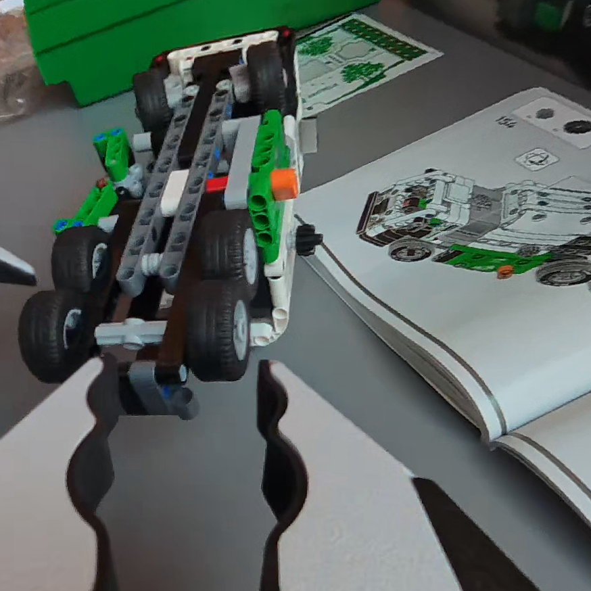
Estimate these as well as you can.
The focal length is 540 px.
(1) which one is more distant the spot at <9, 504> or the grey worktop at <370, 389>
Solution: grey worktop at <370, 389>
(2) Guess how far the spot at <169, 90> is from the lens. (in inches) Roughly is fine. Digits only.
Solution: 11
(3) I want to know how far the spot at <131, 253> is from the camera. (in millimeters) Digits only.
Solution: 192
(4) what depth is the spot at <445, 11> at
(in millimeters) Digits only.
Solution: 485
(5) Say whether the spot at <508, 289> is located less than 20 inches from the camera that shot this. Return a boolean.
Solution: True
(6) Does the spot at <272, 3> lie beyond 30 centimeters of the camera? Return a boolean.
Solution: True
